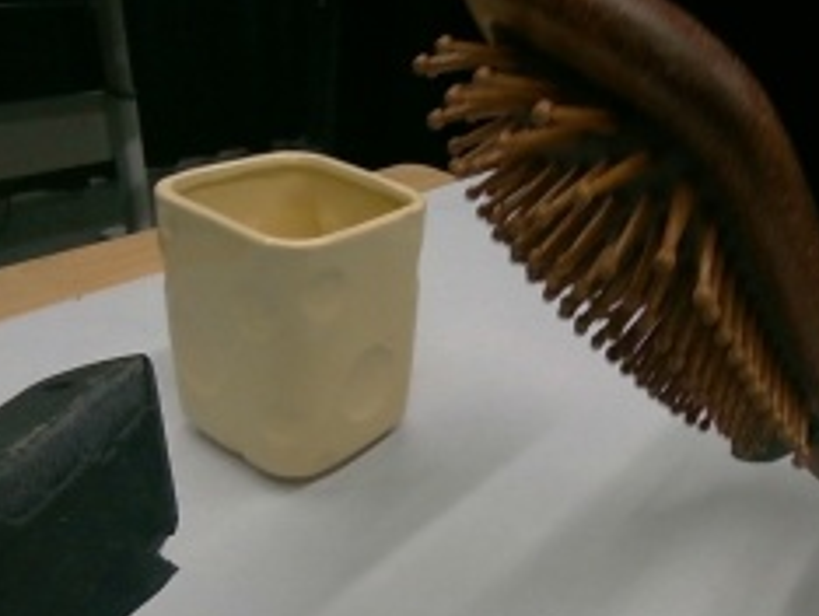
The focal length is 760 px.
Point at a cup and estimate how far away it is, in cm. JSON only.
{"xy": [285, 404], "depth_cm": 28.9}
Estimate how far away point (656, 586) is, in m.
0.301
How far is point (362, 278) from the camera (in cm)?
28.0
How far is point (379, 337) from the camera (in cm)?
30.5
